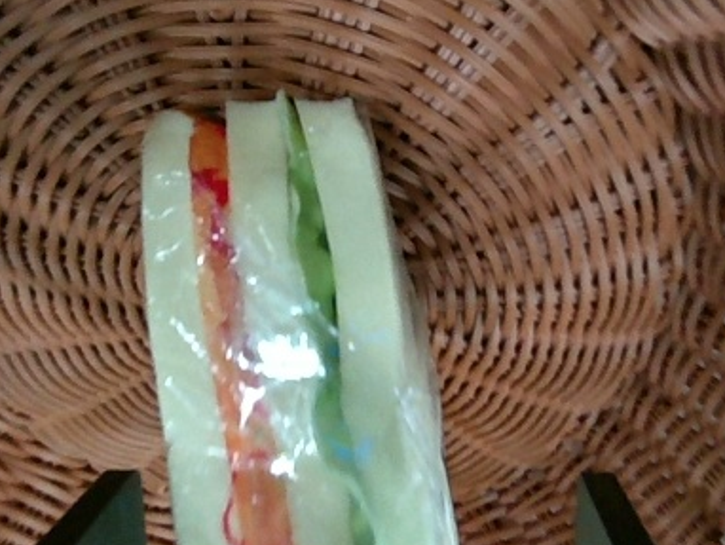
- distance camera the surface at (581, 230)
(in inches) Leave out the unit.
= 7.1
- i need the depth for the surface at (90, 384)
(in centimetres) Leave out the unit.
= 23.0
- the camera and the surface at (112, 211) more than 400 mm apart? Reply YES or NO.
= NO
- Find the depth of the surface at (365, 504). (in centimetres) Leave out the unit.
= 14.2
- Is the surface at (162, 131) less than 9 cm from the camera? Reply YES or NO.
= NO
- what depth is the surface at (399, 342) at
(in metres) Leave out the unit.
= 0.147
